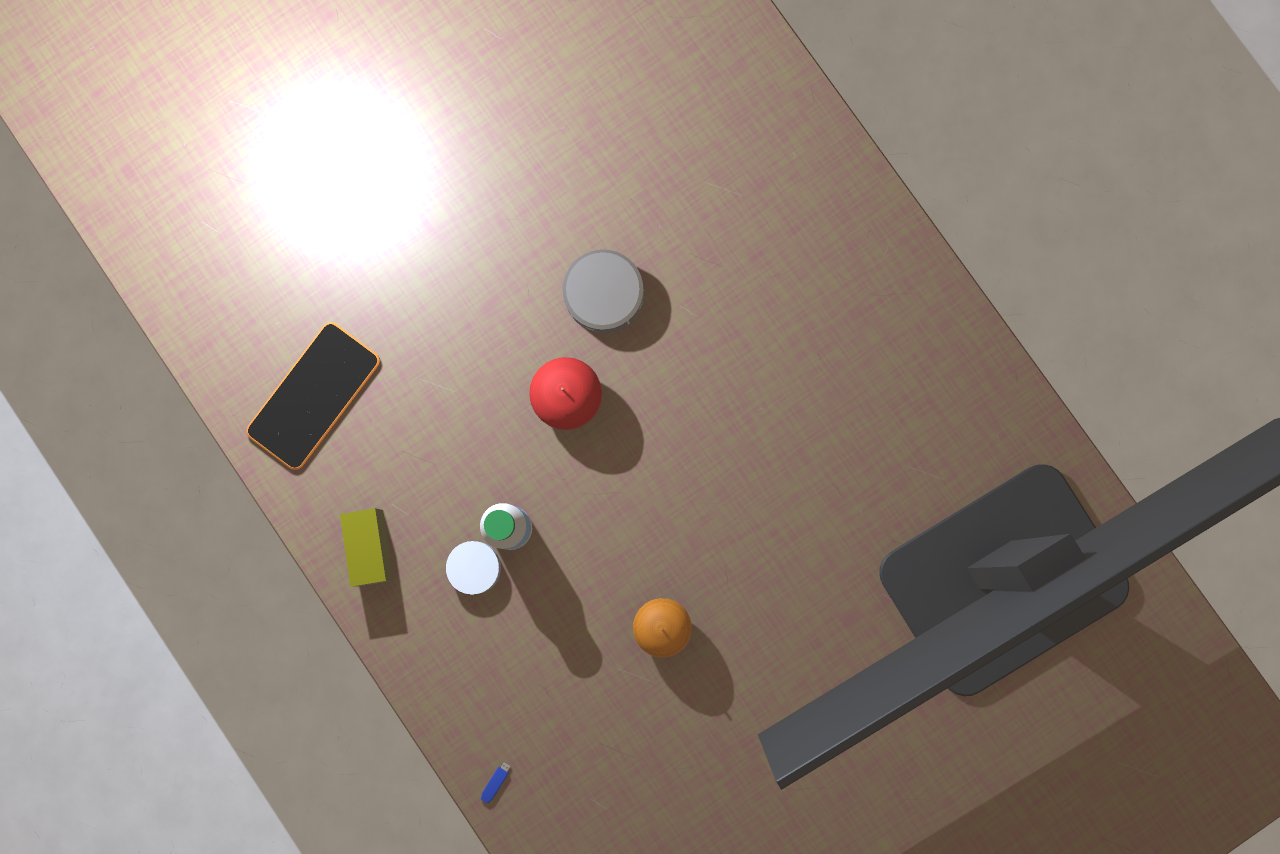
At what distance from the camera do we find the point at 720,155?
5.761 feet

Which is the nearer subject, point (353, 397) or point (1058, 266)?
point (353, 397)

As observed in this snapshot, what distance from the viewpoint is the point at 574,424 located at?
168.5 cm

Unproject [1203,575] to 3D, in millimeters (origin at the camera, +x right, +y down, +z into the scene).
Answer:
(814, 214, 2358)

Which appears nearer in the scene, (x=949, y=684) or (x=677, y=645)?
(x=949, y=684)

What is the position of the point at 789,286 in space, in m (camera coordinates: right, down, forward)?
(0.159, -0.150, 1.740)

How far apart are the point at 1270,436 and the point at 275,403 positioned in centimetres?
99.8

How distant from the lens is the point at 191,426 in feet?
7.970

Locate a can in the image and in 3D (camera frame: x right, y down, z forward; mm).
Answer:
(603, 291), at (-38, -142, 1711)

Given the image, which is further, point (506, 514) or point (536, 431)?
point (536, 431)

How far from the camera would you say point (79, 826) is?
2.380 metres

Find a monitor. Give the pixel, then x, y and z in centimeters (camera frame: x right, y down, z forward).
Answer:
[1021,593], at (34.3, 15.0, 146.7)

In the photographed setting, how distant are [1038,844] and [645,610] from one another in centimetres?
47.1

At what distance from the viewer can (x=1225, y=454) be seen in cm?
157.8

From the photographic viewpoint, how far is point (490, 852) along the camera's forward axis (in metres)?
1.696

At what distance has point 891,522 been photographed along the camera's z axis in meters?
1.713

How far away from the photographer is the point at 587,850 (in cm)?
169.3

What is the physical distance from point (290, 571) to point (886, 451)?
1.050 m

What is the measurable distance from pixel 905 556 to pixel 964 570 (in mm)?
62
